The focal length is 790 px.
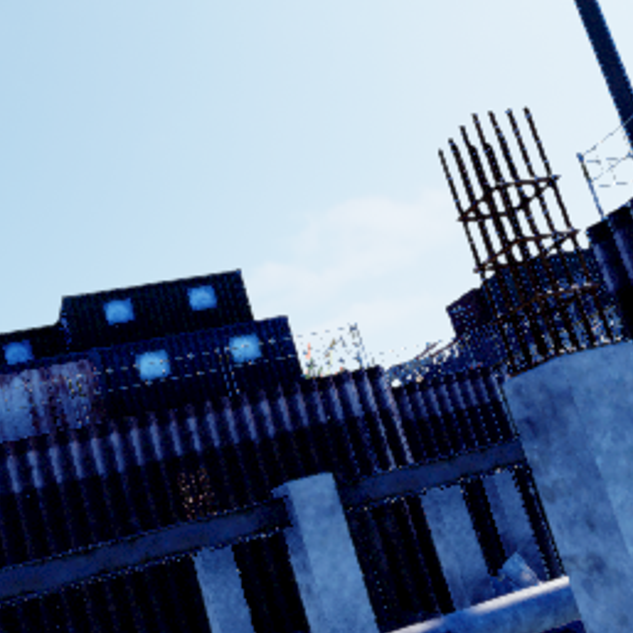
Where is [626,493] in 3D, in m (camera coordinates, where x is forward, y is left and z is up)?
(5.08, -1.89, -1.14)

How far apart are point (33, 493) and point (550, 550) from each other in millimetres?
17397

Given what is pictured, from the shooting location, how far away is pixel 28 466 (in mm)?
17461

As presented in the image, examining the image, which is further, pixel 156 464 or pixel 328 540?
pixel 156 464

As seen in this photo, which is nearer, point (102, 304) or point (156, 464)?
point (156, 464)

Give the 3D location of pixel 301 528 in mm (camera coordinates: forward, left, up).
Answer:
(9387, 201, -2620)

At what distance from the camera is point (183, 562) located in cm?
1800

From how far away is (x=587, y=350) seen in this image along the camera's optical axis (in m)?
5.36

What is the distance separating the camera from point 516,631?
12.2 meters

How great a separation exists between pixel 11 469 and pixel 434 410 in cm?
1453

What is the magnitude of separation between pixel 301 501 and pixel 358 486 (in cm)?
97

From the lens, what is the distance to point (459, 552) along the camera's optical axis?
51.3ft

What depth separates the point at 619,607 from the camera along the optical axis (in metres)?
5.04

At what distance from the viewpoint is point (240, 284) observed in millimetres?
26849

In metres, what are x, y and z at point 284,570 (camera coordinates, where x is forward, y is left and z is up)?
(18.93, 0.82, -6.36)

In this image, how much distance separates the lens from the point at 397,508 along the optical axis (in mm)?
20674

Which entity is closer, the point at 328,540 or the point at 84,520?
the point at 328,540

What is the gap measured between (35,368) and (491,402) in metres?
15.4

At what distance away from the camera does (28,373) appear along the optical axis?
20591 mm

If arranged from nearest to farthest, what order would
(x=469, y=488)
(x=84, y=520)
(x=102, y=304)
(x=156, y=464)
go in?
(x=84, y=520) < (x=156, y=464) < (x=102, y=304) < (x=469, y=488)

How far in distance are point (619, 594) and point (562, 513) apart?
0.61 m

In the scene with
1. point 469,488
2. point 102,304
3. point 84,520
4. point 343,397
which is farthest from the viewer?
point 469,488

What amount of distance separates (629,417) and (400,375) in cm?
3529
